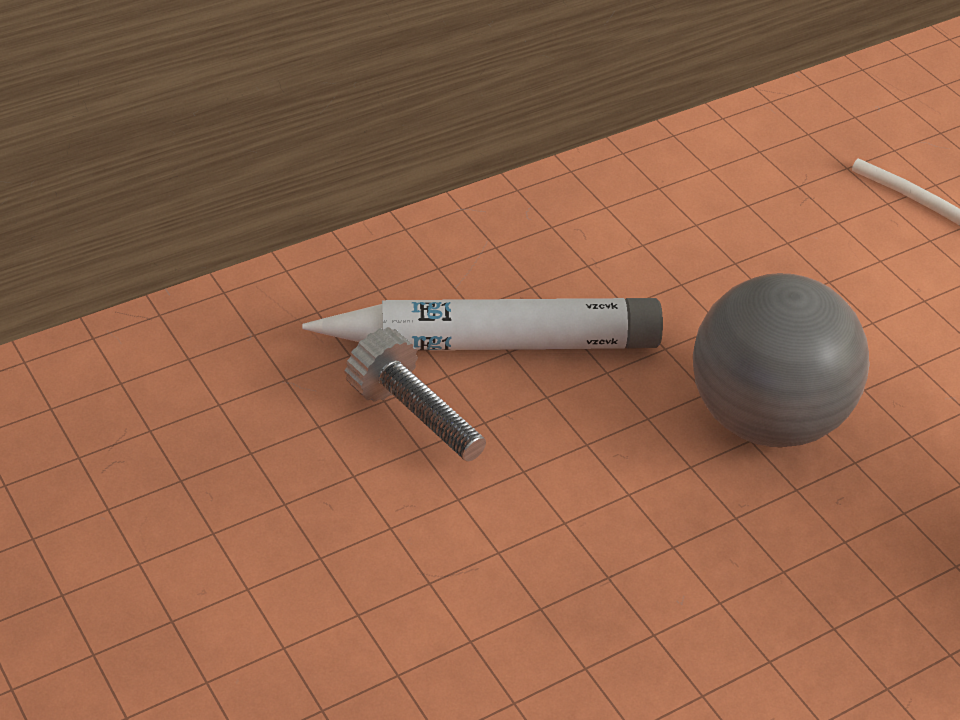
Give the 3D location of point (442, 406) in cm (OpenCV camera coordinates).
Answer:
(-1.2, 1.5, 55.2)

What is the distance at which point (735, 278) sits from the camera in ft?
2.057

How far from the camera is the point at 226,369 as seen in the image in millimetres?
582

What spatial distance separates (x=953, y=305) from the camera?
2.041 ft

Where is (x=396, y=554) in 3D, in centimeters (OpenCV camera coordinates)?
(-2.6, 6.0, 52.9)

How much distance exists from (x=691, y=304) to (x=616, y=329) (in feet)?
0.142

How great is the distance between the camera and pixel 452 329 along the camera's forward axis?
58.1cm

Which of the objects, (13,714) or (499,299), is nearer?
(13,714)

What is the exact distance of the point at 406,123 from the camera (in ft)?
5.628

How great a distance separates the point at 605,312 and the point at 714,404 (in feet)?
0.192

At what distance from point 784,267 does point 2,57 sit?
131.3 centimetres

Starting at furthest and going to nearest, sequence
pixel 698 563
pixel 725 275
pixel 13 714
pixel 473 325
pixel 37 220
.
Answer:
pixel 37 220
pixel 725 275
pixel 473 325
pixel 698 563
pixel 13 714

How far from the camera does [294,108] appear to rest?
1724 millimetres

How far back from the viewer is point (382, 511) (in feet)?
1.775

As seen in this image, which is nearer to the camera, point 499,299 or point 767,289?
point 767,289

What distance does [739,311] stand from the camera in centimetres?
53.9

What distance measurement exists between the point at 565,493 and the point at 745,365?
0.071 meters
